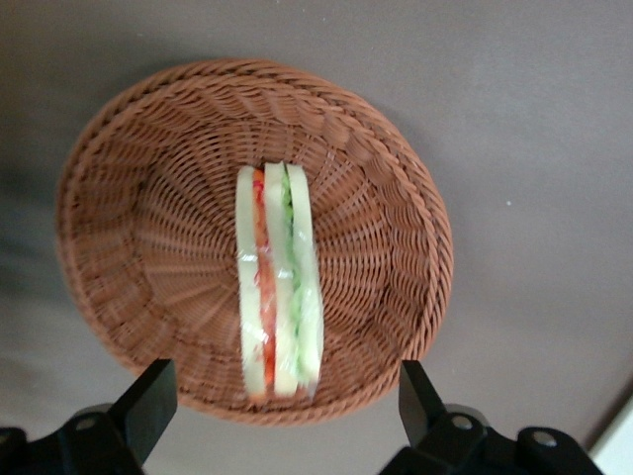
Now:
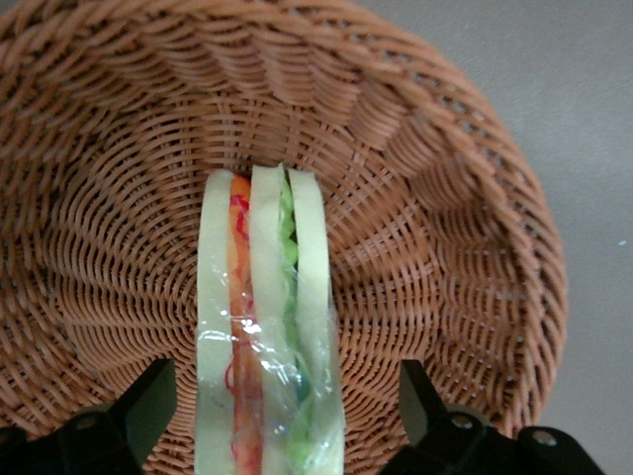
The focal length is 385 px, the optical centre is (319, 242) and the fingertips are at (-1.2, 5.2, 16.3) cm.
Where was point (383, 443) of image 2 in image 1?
[359, 346]
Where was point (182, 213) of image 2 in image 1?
[222, 194]
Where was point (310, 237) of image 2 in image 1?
[300, 203]
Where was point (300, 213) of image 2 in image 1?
[294, 190]
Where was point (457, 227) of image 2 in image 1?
[391, 196]
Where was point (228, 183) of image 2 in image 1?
[251, 174]
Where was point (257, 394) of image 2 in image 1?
[272, 286]
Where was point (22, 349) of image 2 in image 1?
[121, 287]
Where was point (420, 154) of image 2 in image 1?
[364, 153]
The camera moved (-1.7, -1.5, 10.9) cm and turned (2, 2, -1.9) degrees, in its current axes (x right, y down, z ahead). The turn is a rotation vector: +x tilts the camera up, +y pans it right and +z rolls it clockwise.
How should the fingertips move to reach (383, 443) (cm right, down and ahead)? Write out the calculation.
Match in image 1: (359, 346)
Lens distortion: small
Corrected for the turn = (359, 346) rotated by (-2, -2, 1.9) degrees = (342, 361)
Disparity in y = 361 − 443 = -82 px
Pixels from centre = 361 − 242 = 119 px
Depth = (focal length × move down − pixels from centre × move ahead) ÷ disparity = (385 × (-1.5) − 119 × 10.9) ÷ (-82) = (-577.5 − 1297.1) ÷ (-82) = -1874.6 ÷ (-82) = 22.9 cm
Right of the camera = (x − centre x) × depth ÷ focal length = (383 − 319) × 22.9 ÷ 385 = 3.8 cm
Down from the camera = (y − centre y) × depth ÷ focal length = (443 − 242) × 22.9 ÷ 385 = 12.0 cm
Offset = (right, down, depth) − fingertips = (3.8, 12.0, 22.9) − (-1.2, 5.2, 16.3) = (5.0, 6.8, 6.6) cm
Between the fingers? no
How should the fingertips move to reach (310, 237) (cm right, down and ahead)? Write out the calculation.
Match in image 1: (300, 203)
Lens distortion: small
Corrected for the turn = (300, 203) rotated by (-2, -2, 1.9) degrees = (288, 216)
Disparity in x = 288 − 310 = -22 px
Pixels from centre = 288 − 319 = -31 px
Depth = (focal length × move right − pixels from centre × move ahead) ÷ disparity = (385 × (-1.7) − (-31) × 10.9) ÷ (-22) = (-654.5 − (-337.9)) ÷ (-22) = -316.6 ÷ (-22) = 14.4 cm
Right of the camera = (x − centre x) × depth ÷ focal length = (310 − 319) × 14.4 ÷ 385 = -0.3 cm
Down from the camera = (y − centre y) × depth ÷ focal length = (237 − 242) × 14.4 ÷ 385 = -0.2 cm
Offset = (right, down, depth) − fingertips = (-0.3, -0.2, 14.4) − (-1.2, 5.2, 16.3) = (0.9, -5.4, -1.9) cm
Between the fingers? no
